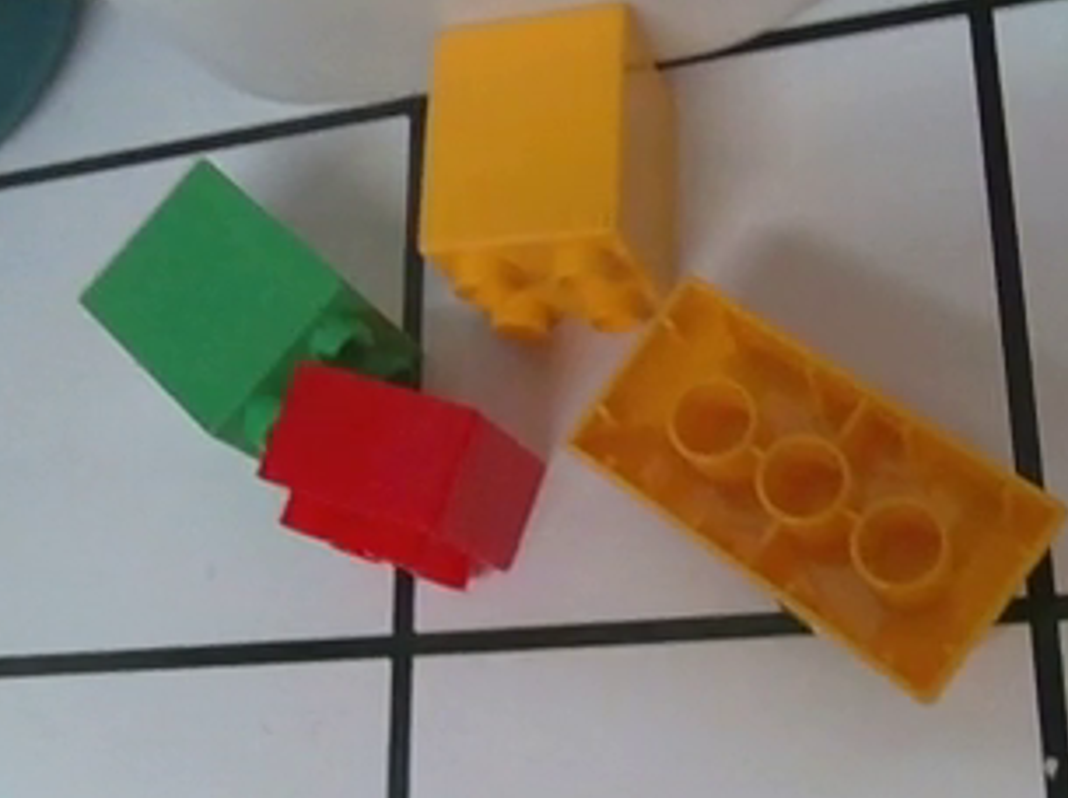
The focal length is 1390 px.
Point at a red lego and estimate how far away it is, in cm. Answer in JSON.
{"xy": [404, 470], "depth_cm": 20.0}
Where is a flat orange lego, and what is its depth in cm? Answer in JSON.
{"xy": [821, 484], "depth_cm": 19.3}
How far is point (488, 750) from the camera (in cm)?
21.7
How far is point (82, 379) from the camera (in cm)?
26.2
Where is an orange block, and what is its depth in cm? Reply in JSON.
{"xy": [548, 169], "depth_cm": 20.6}
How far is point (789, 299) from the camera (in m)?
0.222
